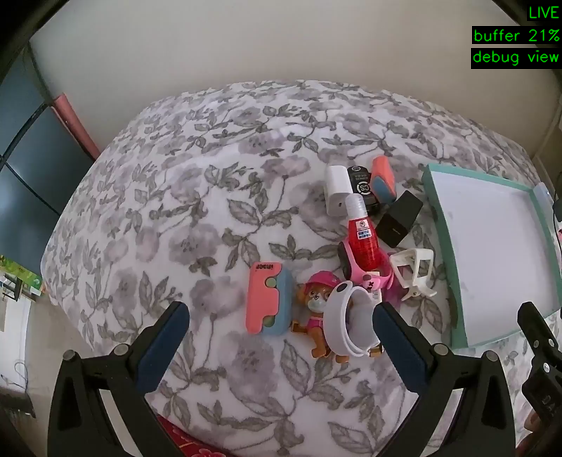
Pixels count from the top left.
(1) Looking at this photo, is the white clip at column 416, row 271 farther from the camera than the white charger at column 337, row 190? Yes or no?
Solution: No
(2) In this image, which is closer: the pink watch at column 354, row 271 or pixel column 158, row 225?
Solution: The pink watch at column 354, row 271
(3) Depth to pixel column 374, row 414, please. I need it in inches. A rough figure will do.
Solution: 6 in
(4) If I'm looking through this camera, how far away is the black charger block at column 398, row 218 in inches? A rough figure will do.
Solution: 7 in
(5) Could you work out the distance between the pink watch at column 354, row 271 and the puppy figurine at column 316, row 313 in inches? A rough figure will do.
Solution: 2 in
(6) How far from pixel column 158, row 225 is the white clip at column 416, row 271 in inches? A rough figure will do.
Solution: 13 in
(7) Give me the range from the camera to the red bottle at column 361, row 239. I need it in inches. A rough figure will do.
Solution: 8 in
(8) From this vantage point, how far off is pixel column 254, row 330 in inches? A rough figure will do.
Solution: 7 in
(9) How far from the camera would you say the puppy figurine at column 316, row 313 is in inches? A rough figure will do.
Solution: 7 in
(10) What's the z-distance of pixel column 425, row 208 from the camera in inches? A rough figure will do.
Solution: 9 in
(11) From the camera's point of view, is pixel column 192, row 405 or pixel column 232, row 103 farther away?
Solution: Pixel column 232, row 103
